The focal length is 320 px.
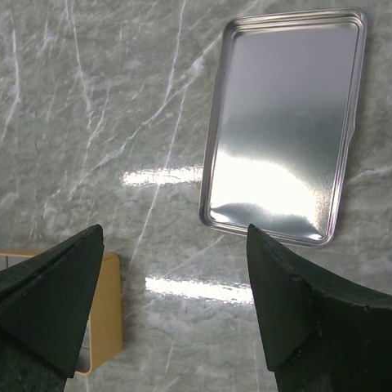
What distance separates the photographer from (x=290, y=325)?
0.283 feet

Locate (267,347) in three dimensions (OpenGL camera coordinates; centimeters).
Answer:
(2.4, -5.2, -11.0)

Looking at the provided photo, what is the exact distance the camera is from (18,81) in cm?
42.3

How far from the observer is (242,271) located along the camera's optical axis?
0.30 m

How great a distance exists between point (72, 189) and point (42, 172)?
0.184ft

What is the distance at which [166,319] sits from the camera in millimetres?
332

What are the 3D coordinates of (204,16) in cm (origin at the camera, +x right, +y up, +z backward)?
(0.8, 17.8, -31.6)

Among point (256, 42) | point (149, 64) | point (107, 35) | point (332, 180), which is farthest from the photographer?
point (107, 35)

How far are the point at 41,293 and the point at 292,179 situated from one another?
23.7cm

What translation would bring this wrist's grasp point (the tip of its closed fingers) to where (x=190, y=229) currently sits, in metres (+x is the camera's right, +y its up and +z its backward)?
(0.005, -0.016, -0.172)

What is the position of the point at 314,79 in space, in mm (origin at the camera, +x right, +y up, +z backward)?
(100, 99, -274)

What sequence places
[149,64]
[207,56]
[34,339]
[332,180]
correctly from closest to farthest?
1. [34,339]
2. [332,180]
3. [207,56]
4. [149,64]

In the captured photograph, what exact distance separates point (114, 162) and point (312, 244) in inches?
8.77

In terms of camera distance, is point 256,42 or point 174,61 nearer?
point 256,42

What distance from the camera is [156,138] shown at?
337 mm

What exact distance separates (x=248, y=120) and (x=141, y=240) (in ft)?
0.54

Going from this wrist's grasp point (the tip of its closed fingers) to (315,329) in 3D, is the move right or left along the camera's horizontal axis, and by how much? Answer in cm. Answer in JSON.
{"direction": "right", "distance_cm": 3.7}

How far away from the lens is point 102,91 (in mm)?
366

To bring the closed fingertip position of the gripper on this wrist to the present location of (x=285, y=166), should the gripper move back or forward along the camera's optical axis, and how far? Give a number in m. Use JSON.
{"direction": "forward", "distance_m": 0.135}

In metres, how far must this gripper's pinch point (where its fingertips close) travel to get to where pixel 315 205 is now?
0.17

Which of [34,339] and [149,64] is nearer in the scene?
[34,339]

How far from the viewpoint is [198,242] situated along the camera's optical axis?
0.32m

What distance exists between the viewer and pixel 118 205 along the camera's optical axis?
0.36 meters

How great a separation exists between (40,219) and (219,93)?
27.6 cm

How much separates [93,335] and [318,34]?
1.125 ft

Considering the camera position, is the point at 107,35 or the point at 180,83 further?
the point at 107,35

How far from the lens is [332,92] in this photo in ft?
0.88
